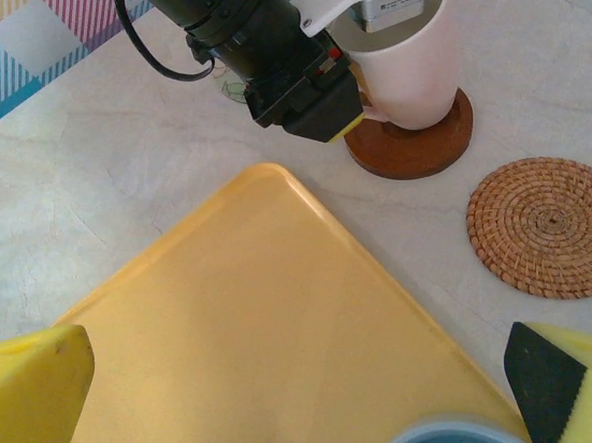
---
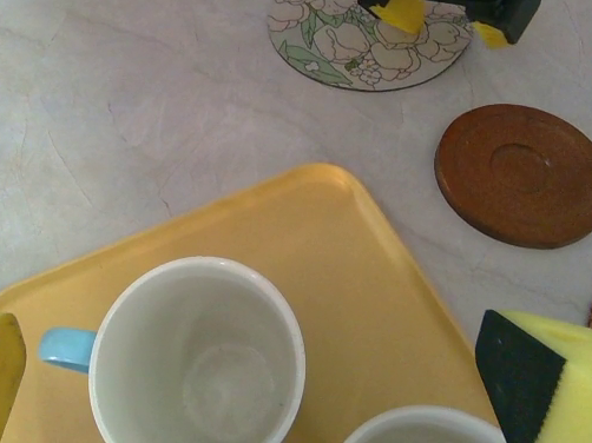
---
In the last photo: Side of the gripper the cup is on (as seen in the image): left
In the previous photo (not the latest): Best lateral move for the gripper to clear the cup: left.
